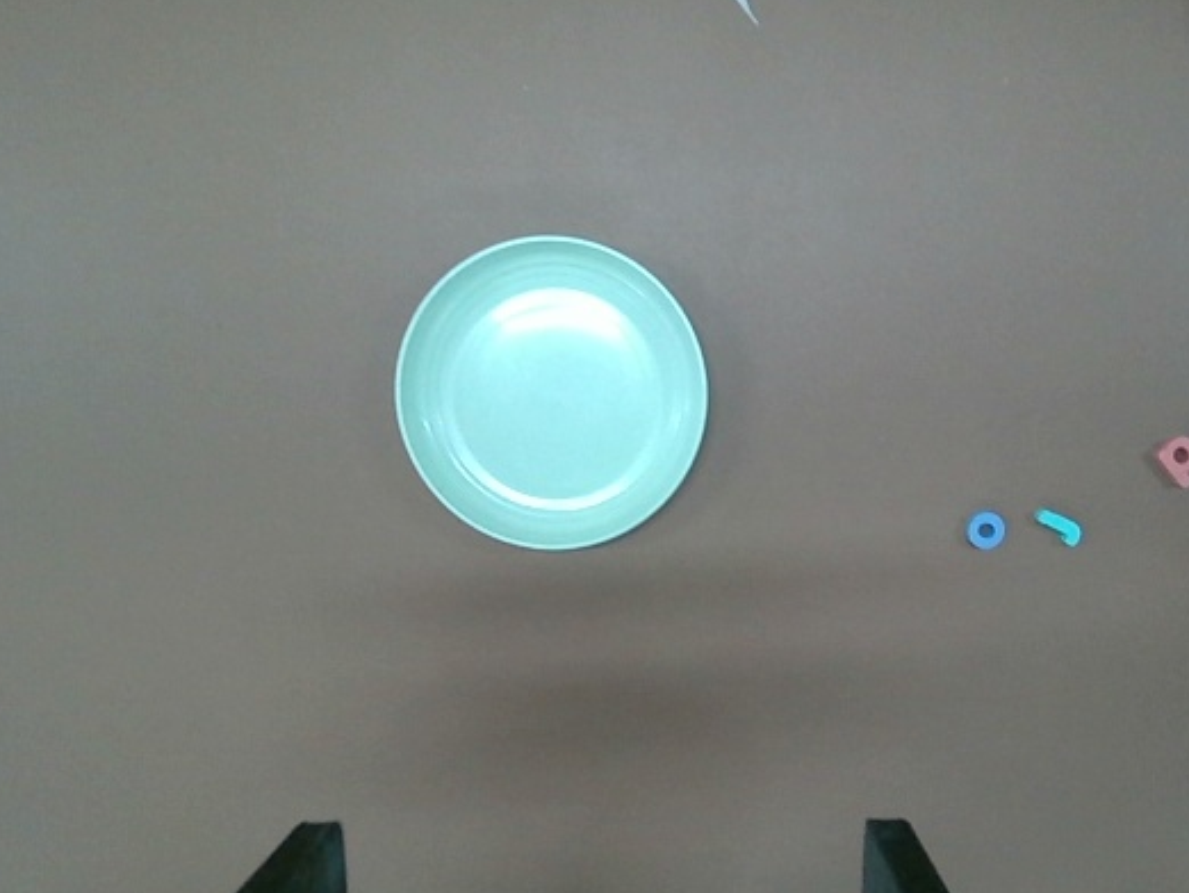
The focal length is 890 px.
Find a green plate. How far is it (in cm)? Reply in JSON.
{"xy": [552, 372], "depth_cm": 57.6}
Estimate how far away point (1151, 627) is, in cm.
60.8
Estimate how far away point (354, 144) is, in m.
0.557
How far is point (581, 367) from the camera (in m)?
0.575
